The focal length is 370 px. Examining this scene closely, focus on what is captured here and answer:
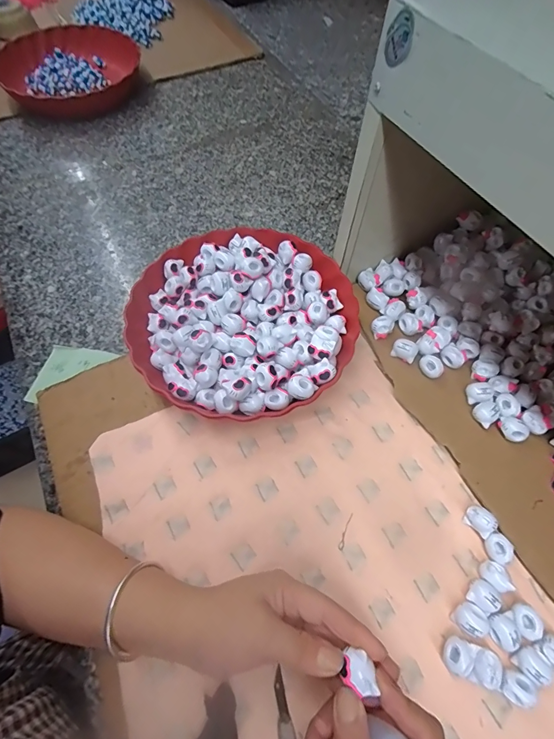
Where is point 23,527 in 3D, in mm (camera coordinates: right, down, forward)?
(-194, 121, 286)

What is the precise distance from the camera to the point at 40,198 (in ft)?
1.771

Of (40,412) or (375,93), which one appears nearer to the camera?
(375,93)

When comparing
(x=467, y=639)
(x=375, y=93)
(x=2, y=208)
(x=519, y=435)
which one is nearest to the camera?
(x=375, y=93)

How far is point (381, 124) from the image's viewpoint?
0.286 metres

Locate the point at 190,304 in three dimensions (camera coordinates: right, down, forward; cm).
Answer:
(-9.1, -6.9, 39.5)

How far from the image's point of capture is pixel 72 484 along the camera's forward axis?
1.171 feet

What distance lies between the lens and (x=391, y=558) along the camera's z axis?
33.1 centimetres

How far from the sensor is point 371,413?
396mm

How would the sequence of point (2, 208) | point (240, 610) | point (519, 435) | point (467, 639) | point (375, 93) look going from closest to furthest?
point (240, 610), point (375, 93), point (467, 639), point (519, 435), point (2, 208)

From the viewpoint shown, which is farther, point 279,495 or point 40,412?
point 40,412

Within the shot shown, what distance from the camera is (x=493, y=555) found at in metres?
0.322

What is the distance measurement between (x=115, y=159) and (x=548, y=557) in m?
0.739

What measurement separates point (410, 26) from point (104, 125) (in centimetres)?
56.8

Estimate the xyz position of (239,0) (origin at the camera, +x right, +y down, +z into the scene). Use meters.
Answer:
(-0.086, -0.842, 0.852)

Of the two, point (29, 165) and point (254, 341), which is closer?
point (254, 341)

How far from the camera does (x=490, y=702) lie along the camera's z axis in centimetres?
28.5

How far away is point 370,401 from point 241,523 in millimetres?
181

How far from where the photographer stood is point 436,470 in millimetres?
367

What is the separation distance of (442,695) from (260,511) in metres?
0.195

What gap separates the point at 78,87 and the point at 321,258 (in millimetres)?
550

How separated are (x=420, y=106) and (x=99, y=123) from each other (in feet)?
1.919

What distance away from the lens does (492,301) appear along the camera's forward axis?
0.425m
